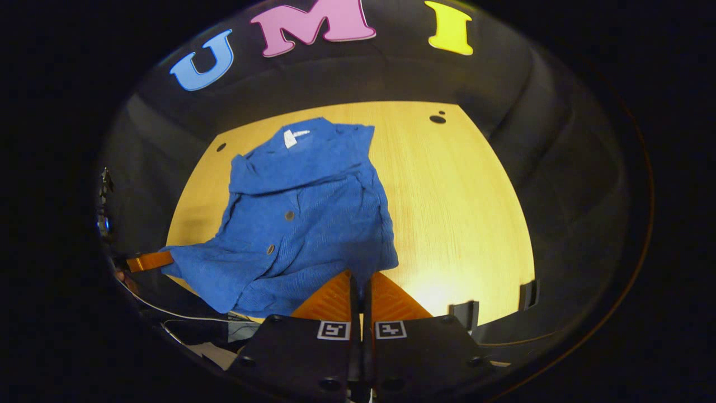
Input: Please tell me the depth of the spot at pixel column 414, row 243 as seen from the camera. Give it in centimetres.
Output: Close to 31.2cm.
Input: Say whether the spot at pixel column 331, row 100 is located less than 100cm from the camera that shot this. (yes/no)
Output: Yes.
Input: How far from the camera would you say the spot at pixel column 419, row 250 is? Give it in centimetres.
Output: 30.4cm, roughly.
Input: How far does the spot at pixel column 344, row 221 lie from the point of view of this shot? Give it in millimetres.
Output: 342mm from the camera.
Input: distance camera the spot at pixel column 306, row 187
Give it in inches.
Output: The spot at pixel column 306, row 187 sits about 15.4in away.
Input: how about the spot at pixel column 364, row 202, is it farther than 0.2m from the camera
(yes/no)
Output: Yes.
